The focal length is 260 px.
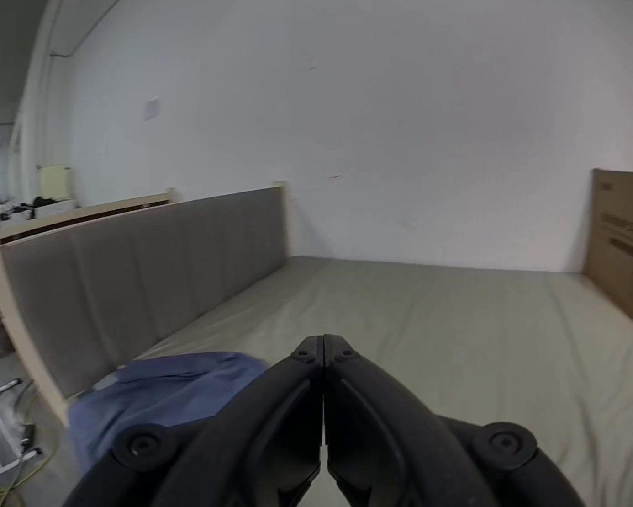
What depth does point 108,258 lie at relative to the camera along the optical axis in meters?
0.490

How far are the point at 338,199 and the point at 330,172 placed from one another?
0.428ft

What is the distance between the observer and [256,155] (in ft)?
4.213

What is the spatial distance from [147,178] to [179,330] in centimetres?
163.3

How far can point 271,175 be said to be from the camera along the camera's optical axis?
4.214ft

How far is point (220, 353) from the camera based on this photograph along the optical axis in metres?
0.581

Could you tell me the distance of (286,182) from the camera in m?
1.261

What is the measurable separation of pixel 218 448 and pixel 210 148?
1625mm

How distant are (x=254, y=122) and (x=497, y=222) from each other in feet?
4.202

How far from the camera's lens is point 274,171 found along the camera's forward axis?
1.270 metres

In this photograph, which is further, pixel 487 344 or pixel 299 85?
pixel 299 85

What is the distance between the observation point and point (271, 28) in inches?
40.20

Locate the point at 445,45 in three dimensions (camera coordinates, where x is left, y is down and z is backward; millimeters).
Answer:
(-548, -871, -767)

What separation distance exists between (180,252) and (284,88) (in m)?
0.948

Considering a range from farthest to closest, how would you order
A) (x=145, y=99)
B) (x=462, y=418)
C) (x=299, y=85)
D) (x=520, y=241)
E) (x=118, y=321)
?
(x=145, y=99)
(x=299, y=85)
(x=520, y=241)
(x=118, y=321)
(x=462, y=418)

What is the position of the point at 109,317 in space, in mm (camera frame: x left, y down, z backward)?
(503, 166, -493)

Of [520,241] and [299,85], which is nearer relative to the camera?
[520,241]

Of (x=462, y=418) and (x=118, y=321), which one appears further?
(x=118, y=321)

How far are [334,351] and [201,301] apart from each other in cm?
77.4

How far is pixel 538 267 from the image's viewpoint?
891 millimetres

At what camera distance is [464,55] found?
0.751m

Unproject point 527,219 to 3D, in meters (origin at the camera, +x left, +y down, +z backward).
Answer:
(-0.905, -0.125, -0.865)

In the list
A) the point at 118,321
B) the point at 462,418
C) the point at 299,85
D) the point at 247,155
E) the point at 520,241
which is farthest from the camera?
the point at 247,155
